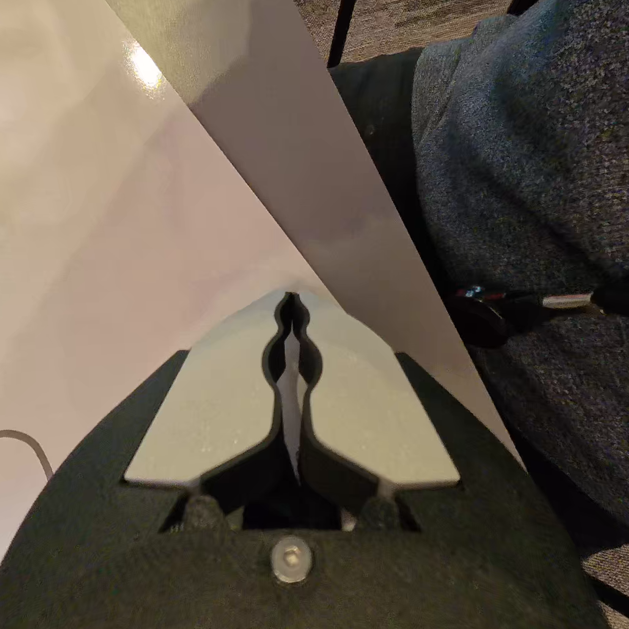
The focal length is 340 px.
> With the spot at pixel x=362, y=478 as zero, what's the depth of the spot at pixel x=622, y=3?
about 5.7 cm
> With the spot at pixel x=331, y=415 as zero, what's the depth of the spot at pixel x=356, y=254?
about 8.1 cm
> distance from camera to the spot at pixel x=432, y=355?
about 15.3 cm
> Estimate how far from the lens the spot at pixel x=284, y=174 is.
about 16.0 cm
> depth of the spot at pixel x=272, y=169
about 15.9 cm
